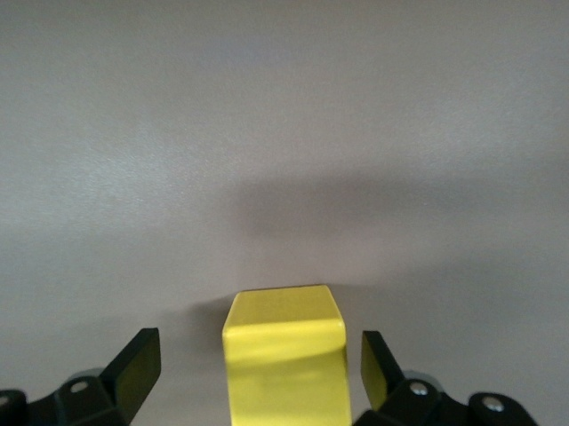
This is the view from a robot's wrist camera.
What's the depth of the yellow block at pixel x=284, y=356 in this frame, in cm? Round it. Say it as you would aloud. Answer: Thirteen centimetres
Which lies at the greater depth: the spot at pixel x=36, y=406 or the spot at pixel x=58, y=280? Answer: The spot at pixel x=58, y=280
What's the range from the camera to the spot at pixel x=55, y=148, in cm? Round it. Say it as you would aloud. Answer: Seventeen centimetres
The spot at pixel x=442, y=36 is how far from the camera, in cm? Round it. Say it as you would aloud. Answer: Seventeen centimetres
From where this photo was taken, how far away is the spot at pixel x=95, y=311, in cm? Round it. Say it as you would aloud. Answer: Eighteen centimetres
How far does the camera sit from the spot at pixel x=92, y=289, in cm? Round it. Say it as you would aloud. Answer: Eighteen centimetres
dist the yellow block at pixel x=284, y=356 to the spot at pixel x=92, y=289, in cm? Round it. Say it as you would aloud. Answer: Eleven centimetres
